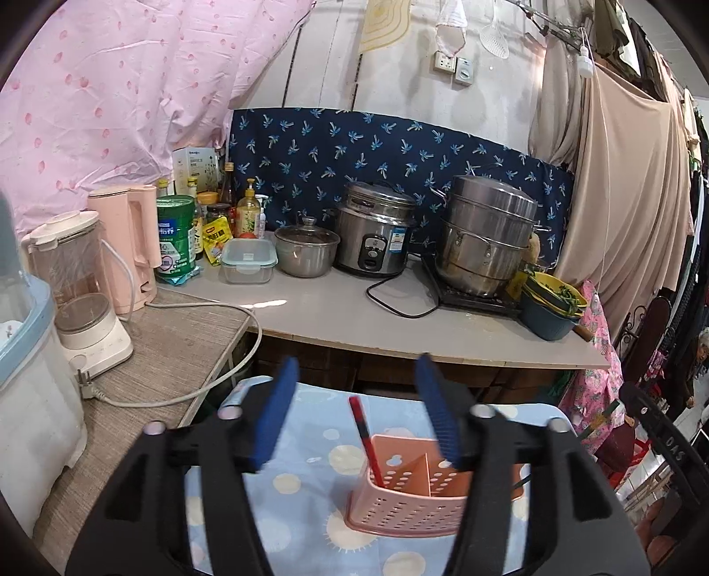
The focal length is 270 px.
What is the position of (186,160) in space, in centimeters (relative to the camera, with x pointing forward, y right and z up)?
(69.8, -55.5, 41.5)

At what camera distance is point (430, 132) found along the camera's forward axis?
2.813 feet

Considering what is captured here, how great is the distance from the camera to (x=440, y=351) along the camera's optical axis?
552 mm

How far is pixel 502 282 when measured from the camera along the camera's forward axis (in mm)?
725

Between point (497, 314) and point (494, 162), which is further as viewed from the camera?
point (494, 162)

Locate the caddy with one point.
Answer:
(426, 492)

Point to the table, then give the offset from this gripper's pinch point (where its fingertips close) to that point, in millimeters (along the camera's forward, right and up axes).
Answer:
(288, 488), offset (143, -86, -224)

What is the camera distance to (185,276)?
594 millimetres

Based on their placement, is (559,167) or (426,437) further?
(559,167)

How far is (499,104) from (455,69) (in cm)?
25.3

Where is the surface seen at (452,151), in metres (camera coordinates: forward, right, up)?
(0.883, 0.361, 0.505)

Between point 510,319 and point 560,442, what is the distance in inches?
32.06

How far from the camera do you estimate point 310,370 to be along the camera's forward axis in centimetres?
68.3

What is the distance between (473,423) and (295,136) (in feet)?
3.463

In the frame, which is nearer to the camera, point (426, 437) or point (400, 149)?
point (426, 437)

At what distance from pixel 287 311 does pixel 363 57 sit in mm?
1039

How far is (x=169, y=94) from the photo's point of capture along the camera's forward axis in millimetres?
496

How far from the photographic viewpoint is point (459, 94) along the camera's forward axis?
87.4 cm

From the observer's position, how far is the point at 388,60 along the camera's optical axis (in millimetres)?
825
